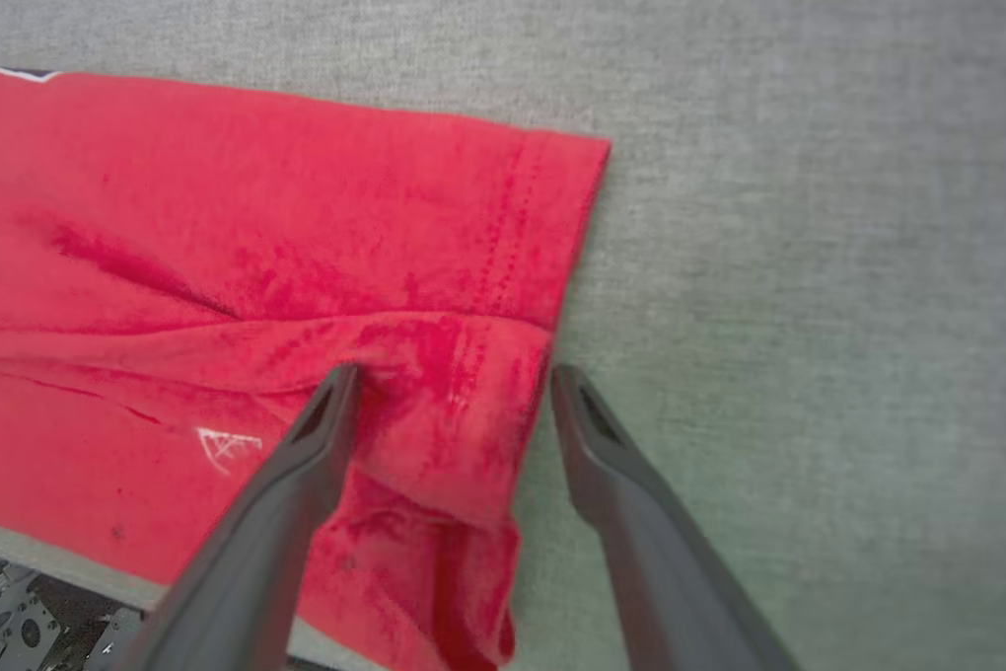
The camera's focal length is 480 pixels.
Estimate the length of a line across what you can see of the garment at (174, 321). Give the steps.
Real span ≈ 14.6 cm
Endpoints: (127, 573), (219, 87)
Span in pixels = √((219 − 127)² + (573 − 87)²) = 495 px
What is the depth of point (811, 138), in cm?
9.5
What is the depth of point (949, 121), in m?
0.089
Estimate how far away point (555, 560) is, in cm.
11.4
